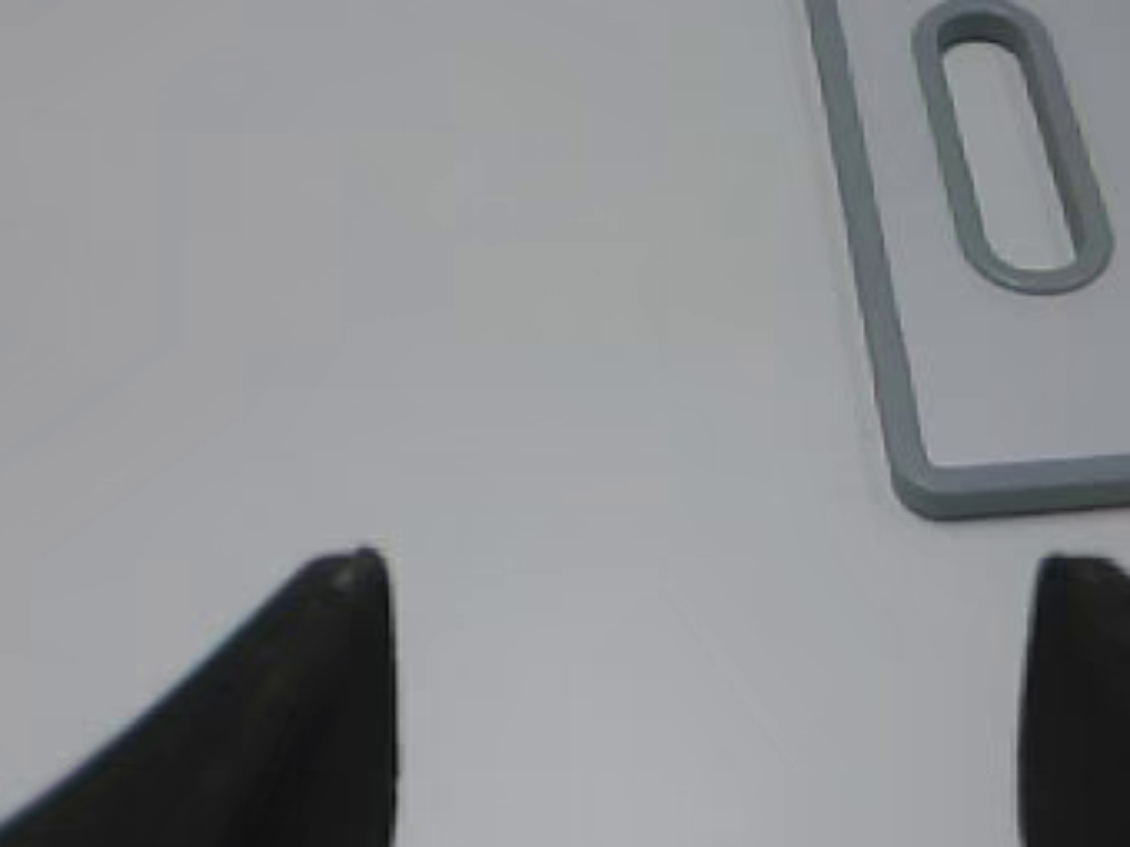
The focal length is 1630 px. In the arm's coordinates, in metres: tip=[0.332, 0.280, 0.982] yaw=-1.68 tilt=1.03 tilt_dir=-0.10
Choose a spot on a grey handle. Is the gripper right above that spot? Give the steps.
Grey handle: at (995, 24)
Going straight down, the gripper lands: below the image
Offset right in the image ≈ 0.089 m
Offset up in the image ≈ 0.301 m
Image right, in the arm's axes = (cos(yaw), sin(yaw)) = (cos(-1.68), sin(-1.68)) = (-0.109, -0.994)
Image up, in the arm's axes = (-sin(yaw), cos(yaw)) = (0.994, -0.109)
Move = offset right × image right + offset up × image up = 0.089 × (-0.109, -0.994) + 0.301 × (0.994, -0.109) = (0.289, -0.121) m
New position = tip + move = (0.332, 0.280) + (0.289, -0.121) = (0.621, 0.159) m
Length of the move = √(0.289² + (-0.121)²) = 0.313 m
Lined up (within 0.02 m)? 0.313 ≥ 0.02, so no
